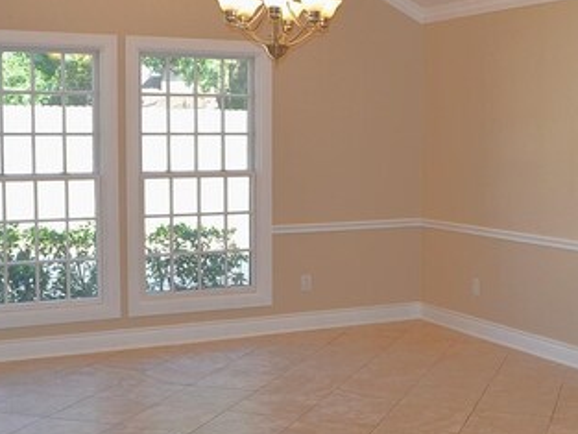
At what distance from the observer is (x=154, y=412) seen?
500cm

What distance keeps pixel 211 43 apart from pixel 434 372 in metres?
2.80

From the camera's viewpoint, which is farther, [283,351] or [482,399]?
[283,351]

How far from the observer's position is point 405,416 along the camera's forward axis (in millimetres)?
4859

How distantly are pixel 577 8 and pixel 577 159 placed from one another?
98 centimetres

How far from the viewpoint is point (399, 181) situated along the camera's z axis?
720 cm

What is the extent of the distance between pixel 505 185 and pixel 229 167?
2.04 meters

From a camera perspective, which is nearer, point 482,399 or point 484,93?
point 482,399

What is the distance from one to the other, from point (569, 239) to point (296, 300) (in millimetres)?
2197

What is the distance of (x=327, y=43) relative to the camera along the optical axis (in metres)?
6.82

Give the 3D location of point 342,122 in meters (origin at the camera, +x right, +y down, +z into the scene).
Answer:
(0.42, -0.74, 6.95)

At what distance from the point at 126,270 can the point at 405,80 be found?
2.66m

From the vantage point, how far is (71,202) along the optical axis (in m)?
6.26

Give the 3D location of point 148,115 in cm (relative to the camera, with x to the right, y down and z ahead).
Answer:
(-99, -72, 640)

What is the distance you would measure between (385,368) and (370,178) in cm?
183

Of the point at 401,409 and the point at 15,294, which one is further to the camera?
the point at 15,294

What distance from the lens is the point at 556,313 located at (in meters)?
5.90

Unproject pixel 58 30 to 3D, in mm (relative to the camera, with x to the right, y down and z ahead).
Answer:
(-1532, -1246, 6034)

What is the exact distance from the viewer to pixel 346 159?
7006 mm

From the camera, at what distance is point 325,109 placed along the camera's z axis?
22.6 feet

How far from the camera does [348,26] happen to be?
22.6 feet
